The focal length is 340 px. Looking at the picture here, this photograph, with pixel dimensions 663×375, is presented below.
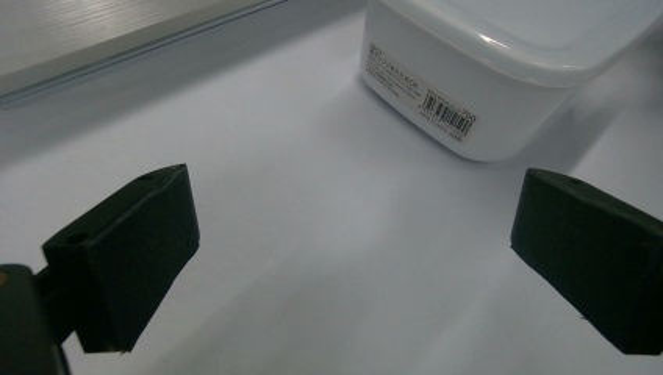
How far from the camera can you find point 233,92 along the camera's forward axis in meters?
0.194

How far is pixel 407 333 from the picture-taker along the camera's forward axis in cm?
12.8

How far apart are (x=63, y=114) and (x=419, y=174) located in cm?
18.6

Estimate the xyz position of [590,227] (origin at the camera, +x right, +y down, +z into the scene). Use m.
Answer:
(0.055, 0.008, 0.072)

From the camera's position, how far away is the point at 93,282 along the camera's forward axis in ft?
0.195

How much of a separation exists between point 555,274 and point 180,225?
0.093 meters

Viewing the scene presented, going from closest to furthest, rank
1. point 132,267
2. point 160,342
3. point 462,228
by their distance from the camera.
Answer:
point 132,267
point 160,342
point 462,228

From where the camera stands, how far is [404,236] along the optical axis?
15.1cm

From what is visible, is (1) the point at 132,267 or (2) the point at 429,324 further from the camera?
(2) the point at 429,324

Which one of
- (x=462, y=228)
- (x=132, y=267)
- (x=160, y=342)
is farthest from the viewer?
(x=462, y=228)

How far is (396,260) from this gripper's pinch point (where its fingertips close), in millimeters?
48

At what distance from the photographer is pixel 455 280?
142 millimetres

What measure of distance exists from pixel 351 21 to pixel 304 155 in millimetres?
132

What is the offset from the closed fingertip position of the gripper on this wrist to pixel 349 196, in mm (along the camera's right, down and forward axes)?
(-1, 2, 50)

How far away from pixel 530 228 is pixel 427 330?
6.2 centimetres

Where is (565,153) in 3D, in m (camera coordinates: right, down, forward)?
(0.131, -0.019, 0.190)

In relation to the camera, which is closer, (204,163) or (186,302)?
(186,302)

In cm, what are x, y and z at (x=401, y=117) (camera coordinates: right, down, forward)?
(4.0, -4.0, 19.4)

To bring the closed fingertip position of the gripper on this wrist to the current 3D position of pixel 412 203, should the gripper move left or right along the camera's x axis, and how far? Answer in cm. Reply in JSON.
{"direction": "right", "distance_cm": 2.8}

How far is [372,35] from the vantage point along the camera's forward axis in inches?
6.73

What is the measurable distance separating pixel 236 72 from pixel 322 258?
0.129 metres

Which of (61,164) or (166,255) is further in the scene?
(61,164)

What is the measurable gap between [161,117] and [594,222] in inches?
7.34

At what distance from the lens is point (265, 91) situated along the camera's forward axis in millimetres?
197

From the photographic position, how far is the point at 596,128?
0.204m

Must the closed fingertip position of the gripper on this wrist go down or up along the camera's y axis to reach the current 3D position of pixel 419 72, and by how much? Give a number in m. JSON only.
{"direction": "up", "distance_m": 0.057}

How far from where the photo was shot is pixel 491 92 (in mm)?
140
